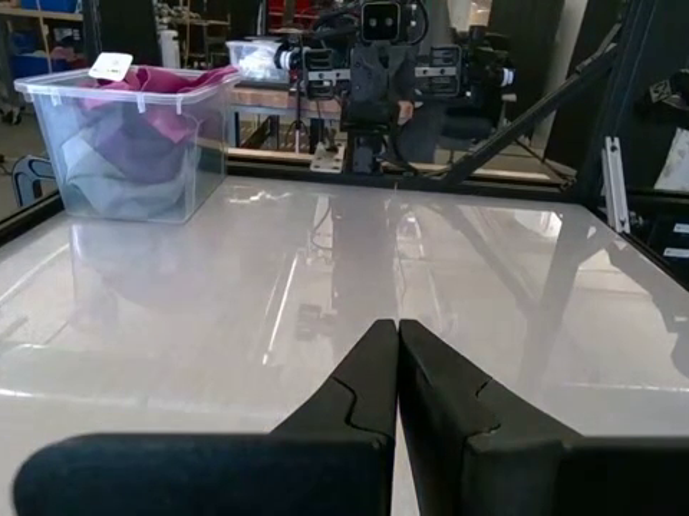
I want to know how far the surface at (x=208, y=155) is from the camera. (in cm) about 60.9 cm
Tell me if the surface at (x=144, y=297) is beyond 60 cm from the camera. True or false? false
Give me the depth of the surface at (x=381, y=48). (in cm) about 53.5 cm
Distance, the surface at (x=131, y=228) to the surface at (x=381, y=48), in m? about 0.352 m
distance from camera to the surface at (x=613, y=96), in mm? about 669 mm
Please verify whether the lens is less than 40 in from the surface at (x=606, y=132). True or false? true
